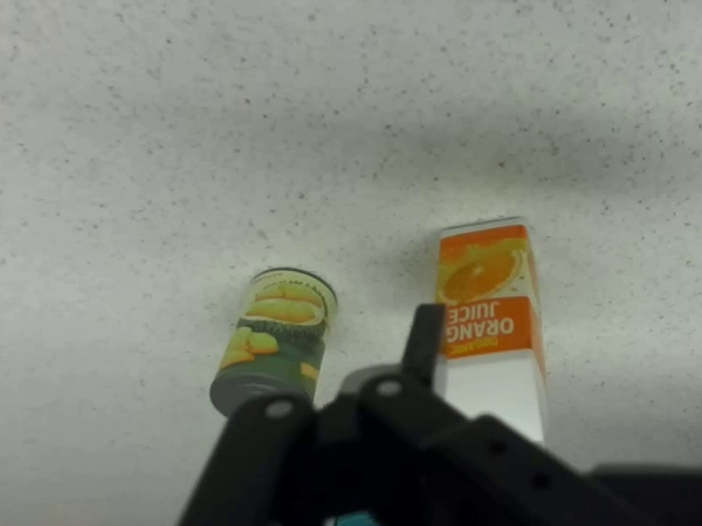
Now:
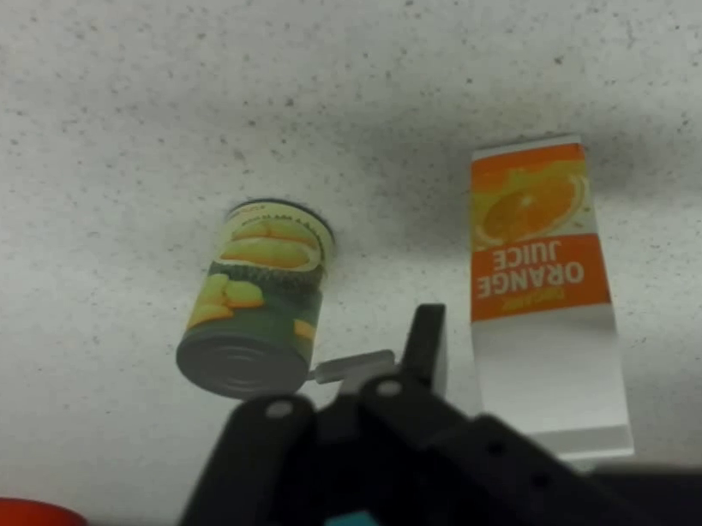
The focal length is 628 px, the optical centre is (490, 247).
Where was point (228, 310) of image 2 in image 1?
[250, 355]
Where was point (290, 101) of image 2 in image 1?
[301, 195]
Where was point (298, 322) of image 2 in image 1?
[304, 365]
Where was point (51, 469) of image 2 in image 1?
[94, 501]
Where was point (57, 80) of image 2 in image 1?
[131, 181]
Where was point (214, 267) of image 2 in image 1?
[241, 322]
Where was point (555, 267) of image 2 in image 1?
[493, 322]
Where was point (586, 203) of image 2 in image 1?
[522, 272]
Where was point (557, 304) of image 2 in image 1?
[492, 349]
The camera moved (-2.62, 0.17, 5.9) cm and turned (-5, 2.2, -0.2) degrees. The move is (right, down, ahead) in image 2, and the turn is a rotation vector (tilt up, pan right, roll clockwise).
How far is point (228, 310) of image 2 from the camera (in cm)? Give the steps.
Match in image 1: (250, 355)
Lens distortion: small
Corrected for the turn = (250, 355) rotated by (5, -2.2, 0.2) degrees = (225, 300)
Shift in y = 300 - 310 = -10 px
Pixels from centre = 300 - 247 = 53 px
Depth = (focal length * move down - pixels from centre * move ahead) / shift = (628 * 0.17 - 53 * 5.9) / (-10) = (106.76 - 312.7) / (-10) = -205.94 / (-10) = 20.6 cm
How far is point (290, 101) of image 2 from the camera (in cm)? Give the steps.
Match in image 1: (301, 195)
Lens distortion: small
Corrected for the turn = (301, 195) rotated by (5, -2.2, 0.2) degrees = (272, 138)
Shift in y = 138 - 101 = 37 px
Pixels from centre = 138 - 247 = -109 px
Depth = (focal length * move down - pixels from centre * move ahead) / shift = (628 * 0.17 - (-109) * 5.9) / 37 = (106.76 - (-643.1)) / 37 = 749.86 / 37 = 20.3 cm
